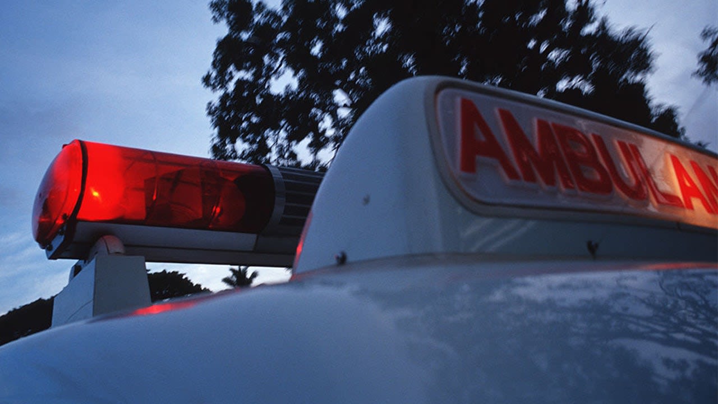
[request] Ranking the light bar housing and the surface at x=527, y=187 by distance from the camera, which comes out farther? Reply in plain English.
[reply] The light bar housing lies farther out.
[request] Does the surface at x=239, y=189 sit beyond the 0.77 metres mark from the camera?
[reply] Yes
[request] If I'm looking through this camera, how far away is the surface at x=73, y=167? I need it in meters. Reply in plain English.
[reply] It's roughly 1.45 metres from the lens.
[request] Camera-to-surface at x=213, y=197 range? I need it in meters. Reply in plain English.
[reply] Maybe 1.59 metres.
